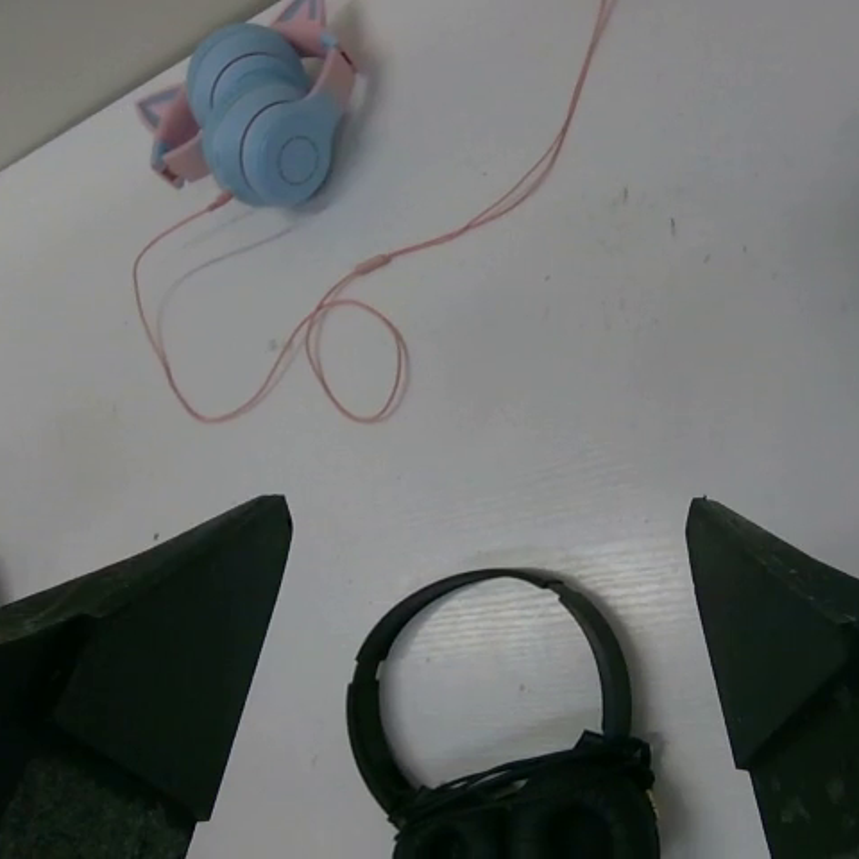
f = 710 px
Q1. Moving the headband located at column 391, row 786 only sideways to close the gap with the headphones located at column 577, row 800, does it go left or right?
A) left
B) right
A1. B)

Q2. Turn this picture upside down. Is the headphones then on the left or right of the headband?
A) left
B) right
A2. A)

